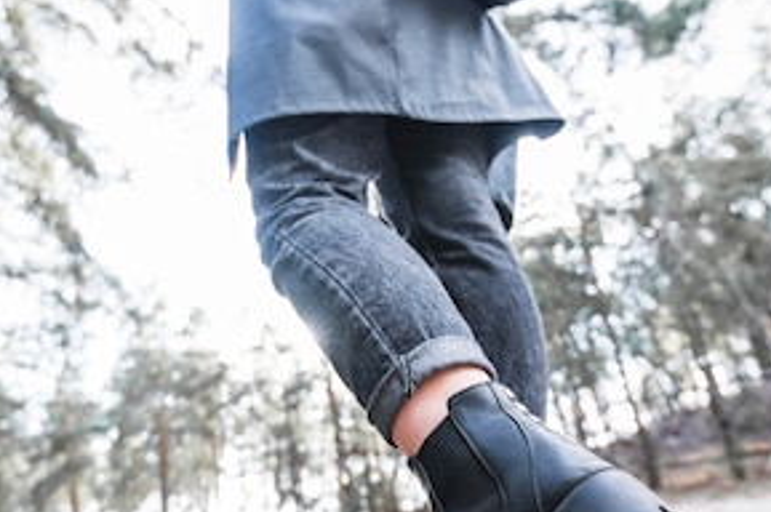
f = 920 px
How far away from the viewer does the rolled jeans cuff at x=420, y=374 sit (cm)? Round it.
Around 92 cm

